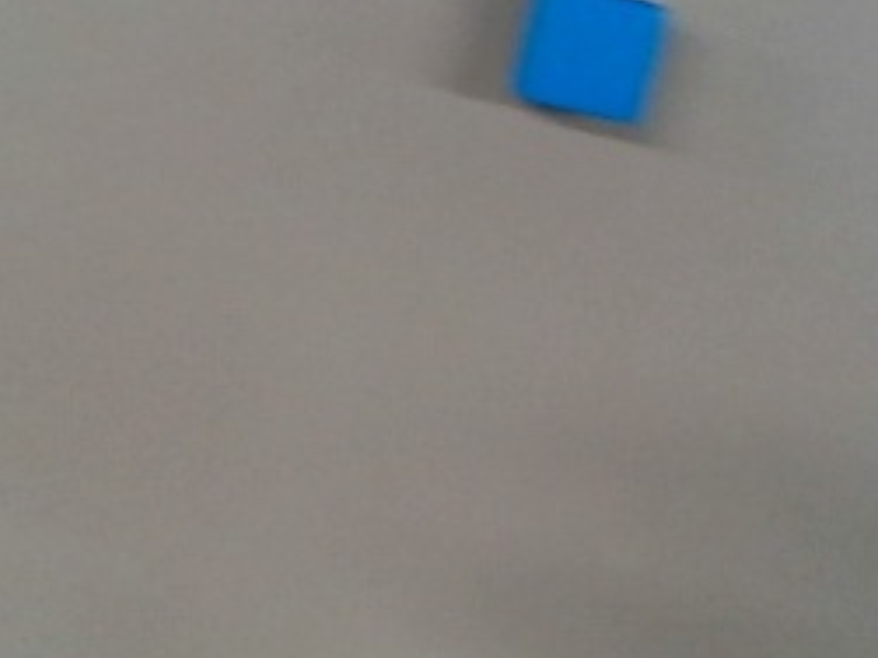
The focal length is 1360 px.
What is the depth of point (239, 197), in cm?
61.6
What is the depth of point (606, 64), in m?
0.544
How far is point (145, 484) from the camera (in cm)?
65.1
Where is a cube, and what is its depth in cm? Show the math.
Location: (592, 43)
Endpoints: (527, 36), (656, 68)
Apparent size = sqrt((656 - 527)^2 + (68 - 36)^2) = 133 px
Physical size: about 5.3 cm
Distance from the camera = focal length * physical size / apparent size = 1360 * 5.3 / 133 = 54.2 cm
